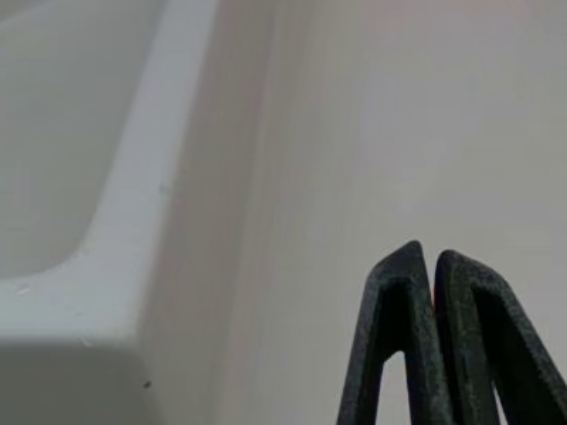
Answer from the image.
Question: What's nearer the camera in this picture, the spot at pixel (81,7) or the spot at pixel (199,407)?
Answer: The spot at pixel (199,407)

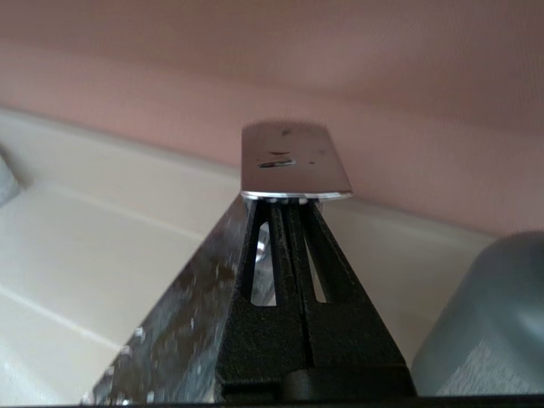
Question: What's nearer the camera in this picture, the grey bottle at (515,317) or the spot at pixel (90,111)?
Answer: The grey bottle at (515,317)

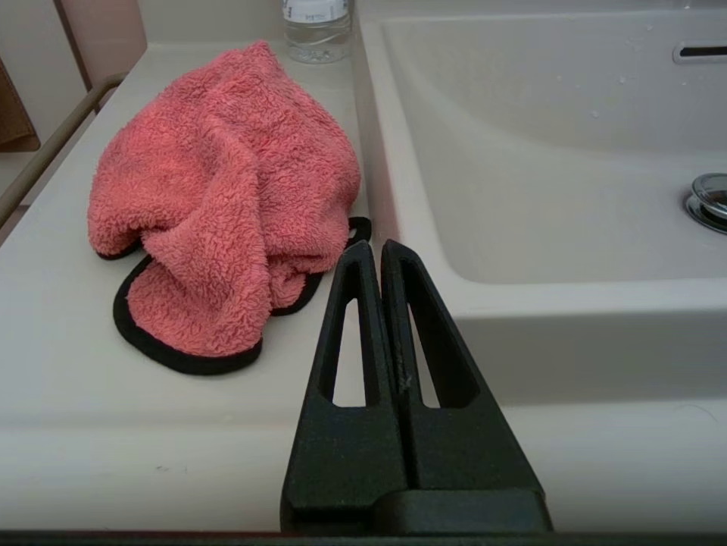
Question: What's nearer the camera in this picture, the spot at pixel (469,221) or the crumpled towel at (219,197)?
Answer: The crumpled towel at (219,197)

